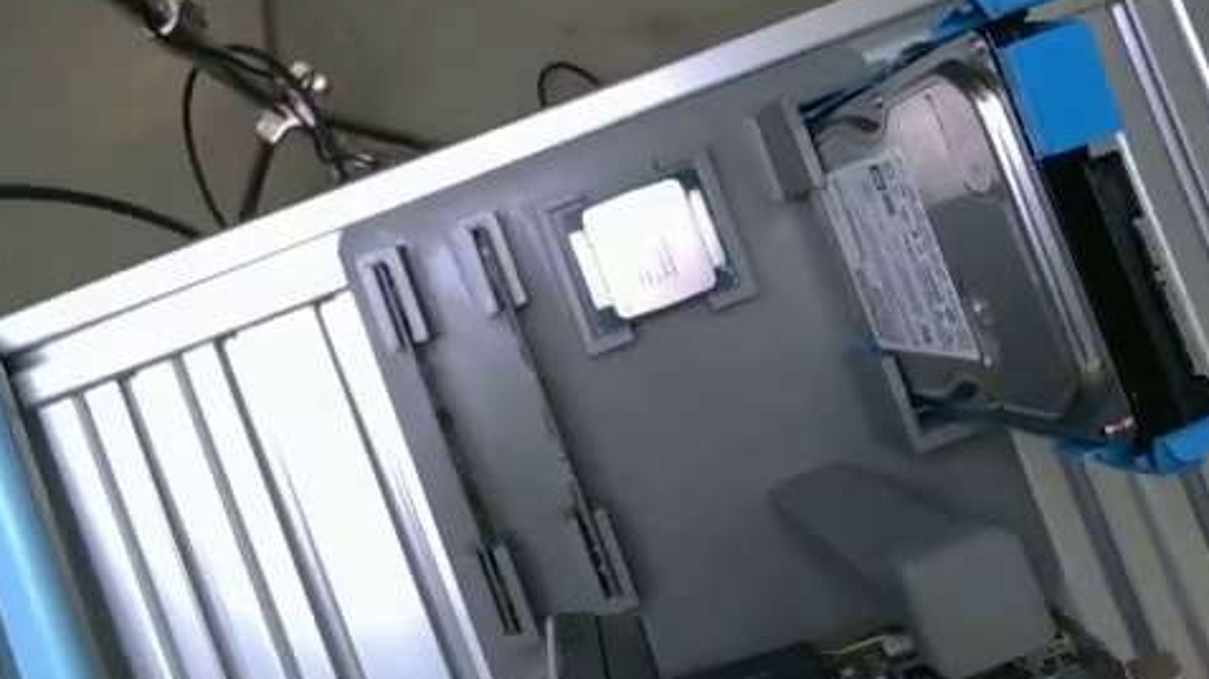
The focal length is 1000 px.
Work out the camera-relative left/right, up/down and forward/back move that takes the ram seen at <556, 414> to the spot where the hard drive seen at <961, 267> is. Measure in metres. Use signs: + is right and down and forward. (0.101, -0.054, -0.104)
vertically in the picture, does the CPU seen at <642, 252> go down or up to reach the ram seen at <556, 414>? down
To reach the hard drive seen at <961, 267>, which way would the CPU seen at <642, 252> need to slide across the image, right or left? right
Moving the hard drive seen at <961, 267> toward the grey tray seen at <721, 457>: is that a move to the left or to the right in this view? left
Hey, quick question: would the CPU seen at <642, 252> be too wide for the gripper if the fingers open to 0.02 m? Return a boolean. true
